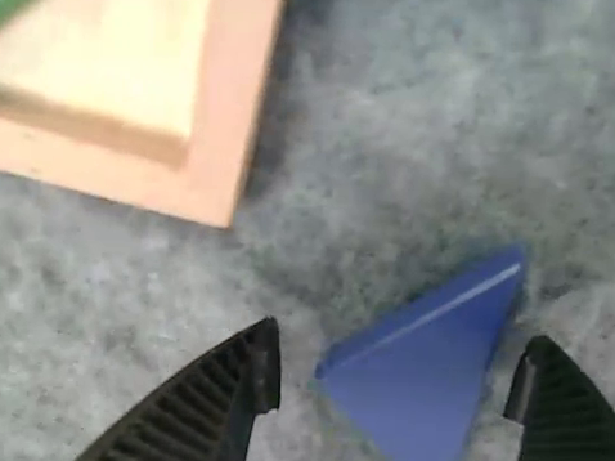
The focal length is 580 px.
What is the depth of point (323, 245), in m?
0.123
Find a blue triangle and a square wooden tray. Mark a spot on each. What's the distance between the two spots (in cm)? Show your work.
Blue triangle: at (405, 377), depth ≈ 12.8 cm
Square wooden tray: at (116, 90), depth ≈ 10.6 cm
Difference across the image ≈ 8.0 cm
Depth difference = 12.8 - 10.6 = 2.2 cm
Straight-line distance = sqrt(difference across the image^2 + depth difference^2) = sqrt(8.0^2 + 2.2^2) = 8.3 cm
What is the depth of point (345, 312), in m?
0.130
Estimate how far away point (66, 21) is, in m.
0.101
